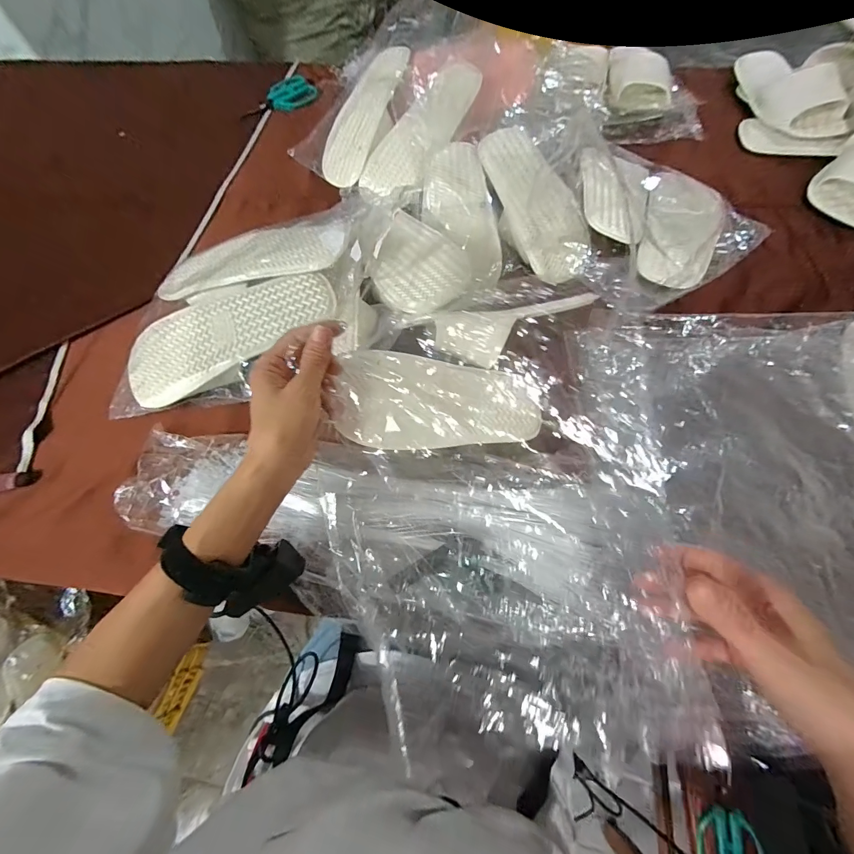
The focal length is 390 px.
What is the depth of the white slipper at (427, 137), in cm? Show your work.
Edge pixels: (472, 64), (376, 194)
True size across the view ≈ 23.5 cm
Size in the image = √((472 − 376)² + (194 − 64)²) = 162 px
Distance from the camera = focal length × true size / size in the image = 390 × 23.5 / 162 = 56.6 cm
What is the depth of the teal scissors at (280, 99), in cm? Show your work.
Edge pixels: (241, 118), (317, 87)
True size across the view ≈ 15.4 cm
Size in the image = √((317 − 241)² + (118 − 87)²) = 82 px
Distance from the camera = focal length × true size / size in the image = 390 × 15.4 / 82 = 73.2 cm
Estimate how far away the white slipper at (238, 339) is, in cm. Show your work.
Edge pixels: (128, 382), (330, 282)
True size across the view ≈ 26.5 cm
Size in the image = √((330 − 128)² + (382 − 282)²) = 225 px
Distance from the camera = focal length × true size / size in the image = 390 × 26.5 / 225 = 45.9 cm
